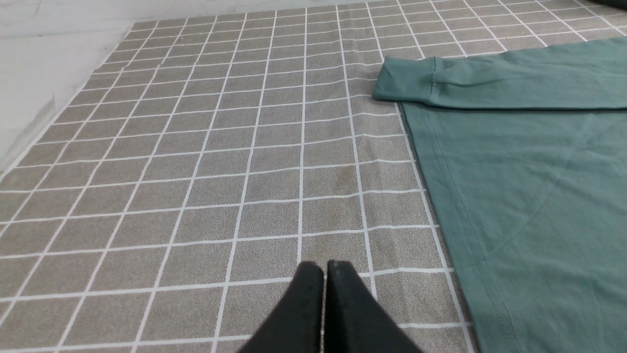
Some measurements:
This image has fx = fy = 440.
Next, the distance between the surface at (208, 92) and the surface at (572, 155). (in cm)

37.0 centimetres

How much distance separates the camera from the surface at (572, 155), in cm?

35.6 centimetres

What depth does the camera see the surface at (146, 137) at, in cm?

44.3 centimetres

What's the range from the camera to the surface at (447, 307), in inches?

10.2 inches

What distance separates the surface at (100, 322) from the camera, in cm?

27.2 centimetres

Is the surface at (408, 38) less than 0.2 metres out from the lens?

no

